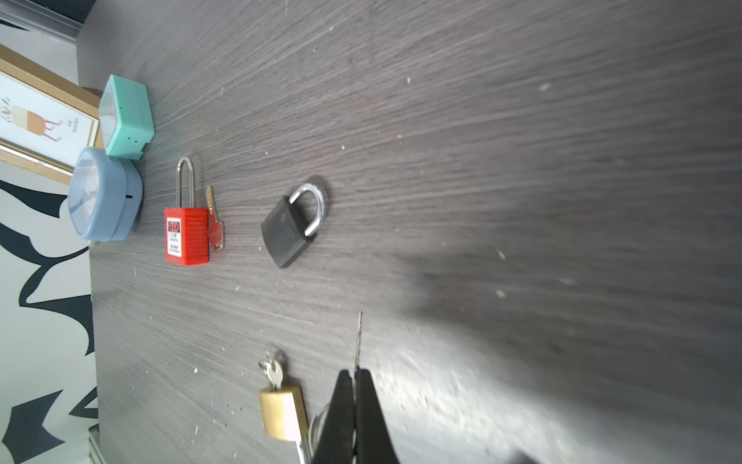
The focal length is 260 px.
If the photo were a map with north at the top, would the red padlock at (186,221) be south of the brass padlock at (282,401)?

no

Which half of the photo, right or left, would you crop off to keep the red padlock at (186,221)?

right

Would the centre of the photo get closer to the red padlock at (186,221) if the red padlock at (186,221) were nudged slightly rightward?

yes

